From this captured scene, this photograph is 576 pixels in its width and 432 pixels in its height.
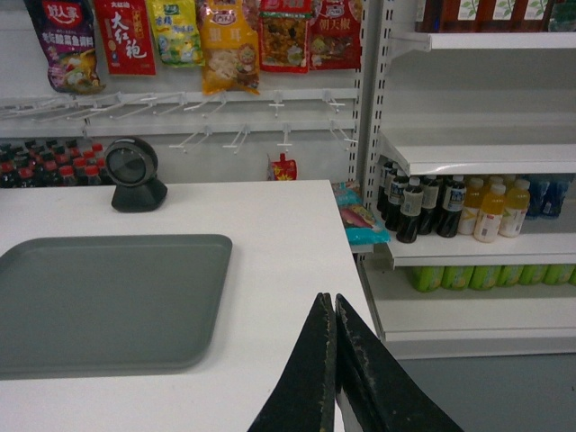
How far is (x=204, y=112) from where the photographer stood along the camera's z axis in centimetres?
113.5

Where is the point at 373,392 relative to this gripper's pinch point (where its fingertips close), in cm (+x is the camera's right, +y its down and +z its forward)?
(0.5, 0.9, -3.4)

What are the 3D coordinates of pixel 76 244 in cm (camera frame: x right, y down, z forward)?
(-35.4, 3.6, 57.3)

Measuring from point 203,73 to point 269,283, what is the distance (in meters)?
0.805

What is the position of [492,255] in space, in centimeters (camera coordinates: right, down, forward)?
(57.7, 9.9, 106.7)

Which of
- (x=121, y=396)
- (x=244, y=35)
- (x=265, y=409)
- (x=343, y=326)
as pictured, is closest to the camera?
(x=265, y=409)

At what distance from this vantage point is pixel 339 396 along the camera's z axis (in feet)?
0.298

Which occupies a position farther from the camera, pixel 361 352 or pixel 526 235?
pixel 526 235

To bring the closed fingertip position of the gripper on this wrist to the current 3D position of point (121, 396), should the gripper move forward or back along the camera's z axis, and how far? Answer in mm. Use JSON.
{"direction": "forward", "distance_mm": 253}

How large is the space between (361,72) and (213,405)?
1.033 meters

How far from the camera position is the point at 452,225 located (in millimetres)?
1116

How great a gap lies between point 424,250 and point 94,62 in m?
1.087

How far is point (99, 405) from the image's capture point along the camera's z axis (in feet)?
1.135

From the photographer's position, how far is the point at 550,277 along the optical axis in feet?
4.231

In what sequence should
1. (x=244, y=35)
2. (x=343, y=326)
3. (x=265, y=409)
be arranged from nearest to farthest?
1. (x=265, y=409)
2. (x=343, y=326)
3. (x=244, y=35)

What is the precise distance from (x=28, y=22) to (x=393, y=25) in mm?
1027

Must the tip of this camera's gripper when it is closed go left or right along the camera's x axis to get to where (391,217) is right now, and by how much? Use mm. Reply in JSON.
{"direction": "right", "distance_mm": 289}

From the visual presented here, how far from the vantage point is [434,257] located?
1.065 metres

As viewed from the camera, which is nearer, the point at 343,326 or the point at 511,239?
the point at 343,326

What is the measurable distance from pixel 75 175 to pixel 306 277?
2.551 feet

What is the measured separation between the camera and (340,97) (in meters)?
1.133

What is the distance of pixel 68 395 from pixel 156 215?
0.361 metres

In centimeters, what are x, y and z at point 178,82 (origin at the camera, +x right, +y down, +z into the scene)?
(-36.1, -42.3, 108.8)

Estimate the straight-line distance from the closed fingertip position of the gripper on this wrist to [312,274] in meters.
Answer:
0.420

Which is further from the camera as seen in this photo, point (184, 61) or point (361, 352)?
point (184, 61)

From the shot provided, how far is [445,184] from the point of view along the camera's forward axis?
1077 millimetres

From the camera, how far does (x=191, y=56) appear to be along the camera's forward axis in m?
1.017
